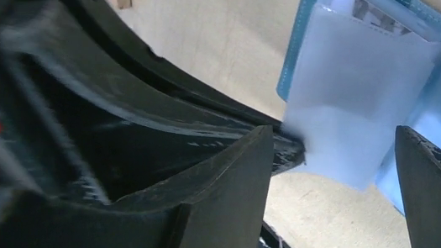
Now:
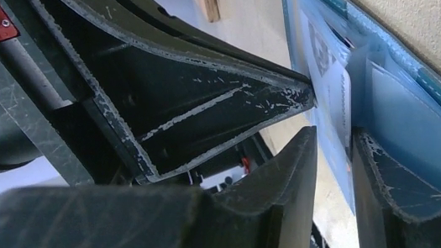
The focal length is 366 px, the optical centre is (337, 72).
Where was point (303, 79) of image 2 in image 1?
moved
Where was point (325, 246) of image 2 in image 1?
[283, 245]
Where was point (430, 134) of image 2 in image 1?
out of view
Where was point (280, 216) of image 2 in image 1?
on the gripper
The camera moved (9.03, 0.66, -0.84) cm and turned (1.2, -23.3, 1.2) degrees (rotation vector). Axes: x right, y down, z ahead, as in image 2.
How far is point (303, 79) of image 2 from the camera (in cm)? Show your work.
In image 1: it moved, so can't triangulate
Depth by eye ≈ 18.2 cm
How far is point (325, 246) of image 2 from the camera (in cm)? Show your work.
In image 1: (283, 245)
Lens distortion: small
Without the rotation = (283, 245) rotated by (-1.2, 23.3, -1.2) degrees = (439, 259)
Shift in x = 439 - 325 = 114 px
Pixels from centre = 439 - 337 = 102 px
Depth = (focal length × move right - pixels from centre × move ahead) / shift = (366 × 9.03 - 102 × (-0.84)) / 114 = (3304.98 - (-85.68)) / 114 = 3390.66 / 114 = 29.7 cm
